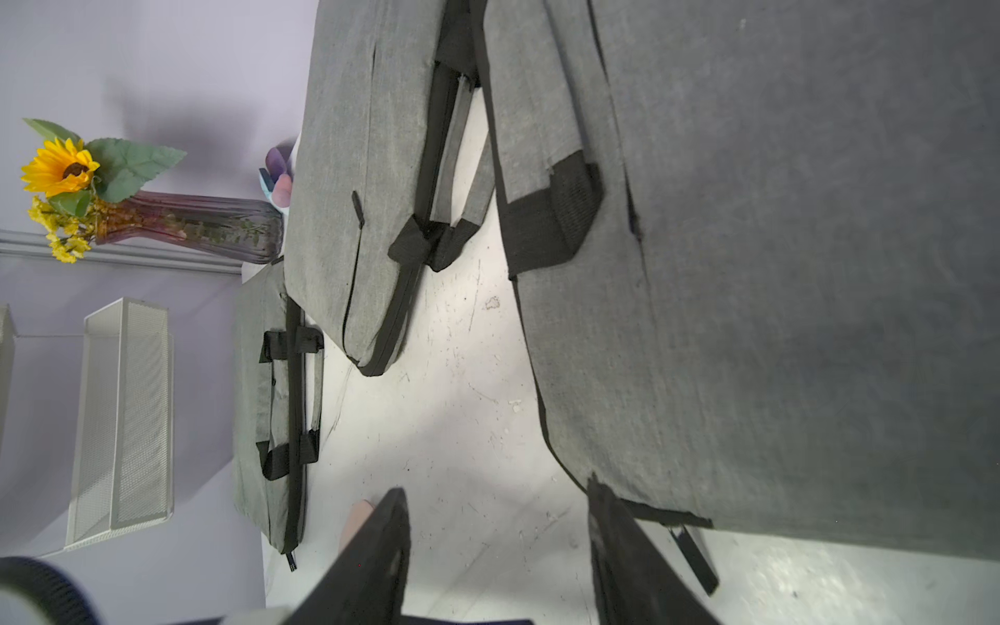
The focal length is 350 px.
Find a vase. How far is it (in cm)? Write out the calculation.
Pixel: (227, 226)
Edges: (187, 246), (194, 196)
Apparent span = √((194 − 187)² + (246 − 196)²) = 50 px
Physical span ≈ 7.3 cm
Depth = focal length × physical span / apparent span = 350 × 7.3 / 50 = 51.1 cm
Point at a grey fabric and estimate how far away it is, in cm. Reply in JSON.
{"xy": [765, 348], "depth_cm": 11.8}
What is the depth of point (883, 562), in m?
0.13
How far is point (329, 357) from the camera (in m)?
0.47
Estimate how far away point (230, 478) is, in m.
0.69
